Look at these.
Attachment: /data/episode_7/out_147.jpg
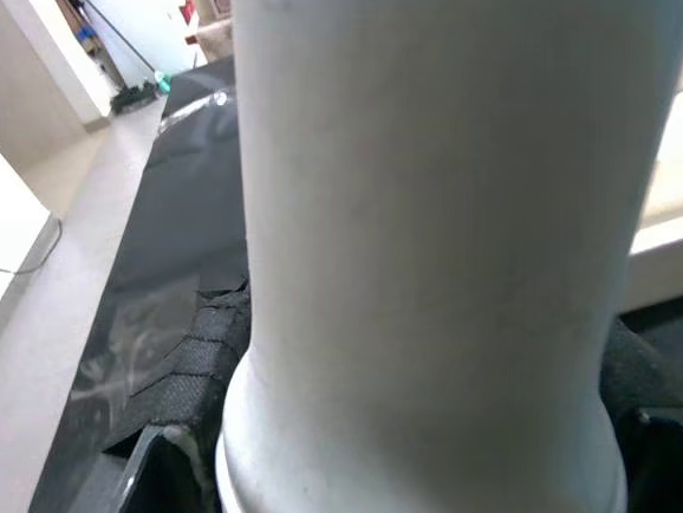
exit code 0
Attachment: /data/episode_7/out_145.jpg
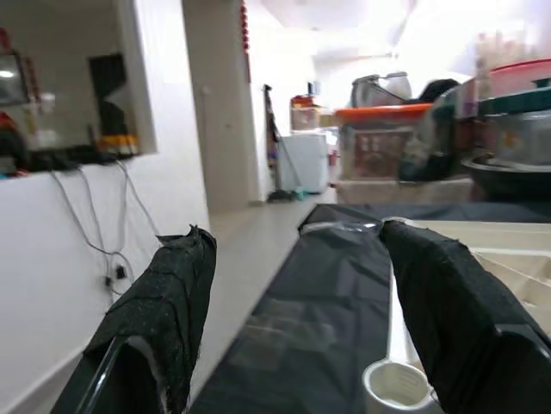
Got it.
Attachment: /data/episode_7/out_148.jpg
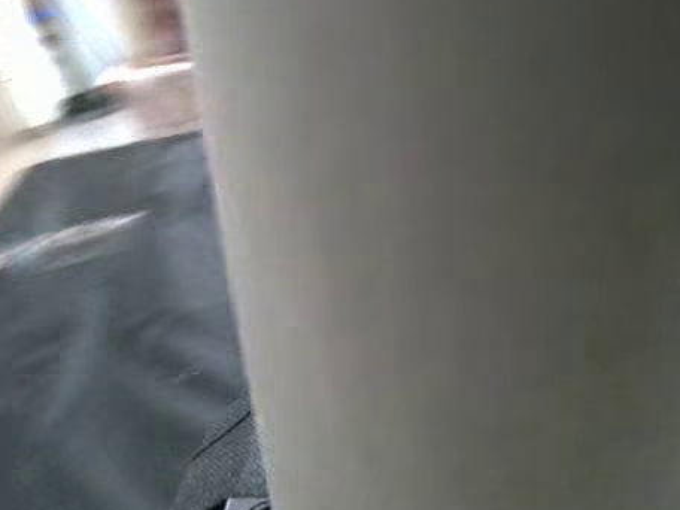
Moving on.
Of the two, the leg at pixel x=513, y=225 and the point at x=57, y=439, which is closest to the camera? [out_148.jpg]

The leg at pixel x=513, y=225

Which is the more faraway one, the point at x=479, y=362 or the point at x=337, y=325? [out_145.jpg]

The point at x=337, y=325

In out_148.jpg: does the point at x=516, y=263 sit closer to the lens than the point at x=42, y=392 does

Yep

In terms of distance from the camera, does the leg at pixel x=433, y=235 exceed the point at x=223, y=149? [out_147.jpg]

Nope

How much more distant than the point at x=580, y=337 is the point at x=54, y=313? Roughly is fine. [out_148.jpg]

28 cm

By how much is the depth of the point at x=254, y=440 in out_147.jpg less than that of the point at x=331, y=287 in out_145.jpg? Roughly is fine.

47 cm

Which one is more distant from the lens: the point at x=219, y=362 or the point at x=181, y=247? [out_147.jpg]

The point at x=181, y=247

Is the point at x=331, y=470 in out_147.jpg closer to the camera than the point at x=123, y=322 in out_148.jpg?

Yep

